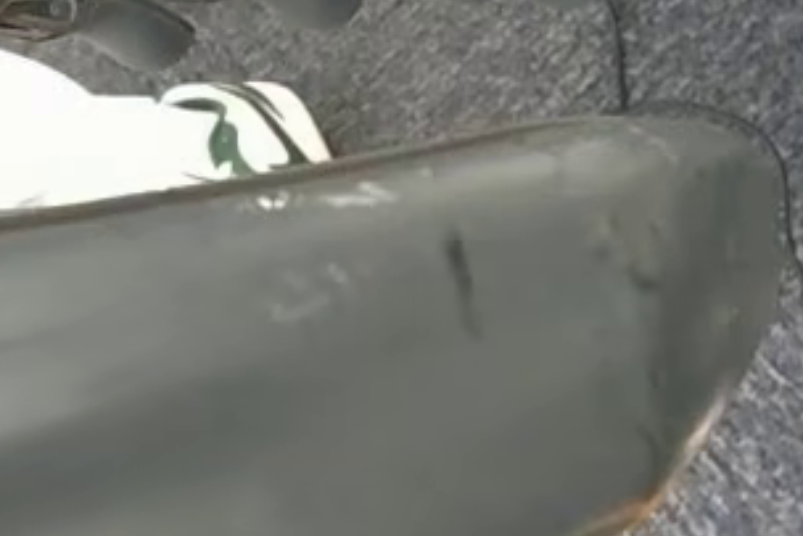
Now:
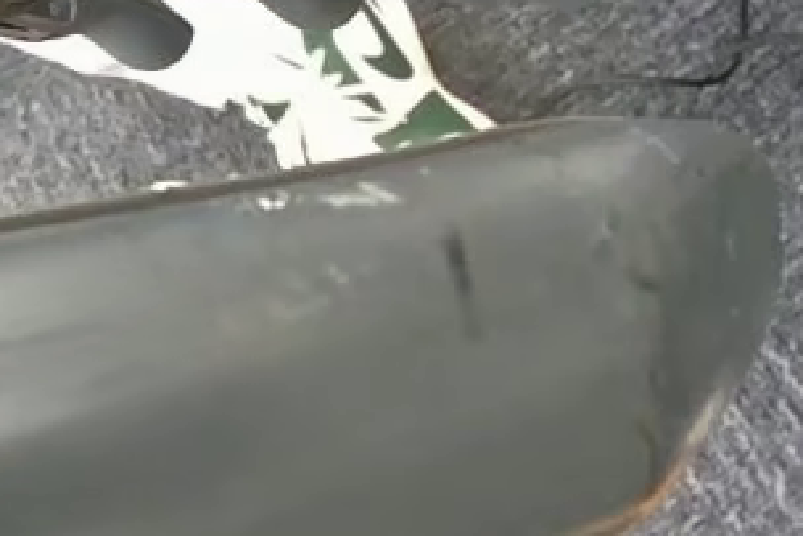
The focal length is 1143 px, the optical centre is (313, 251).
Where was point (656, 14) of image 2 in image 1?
[542, 94]
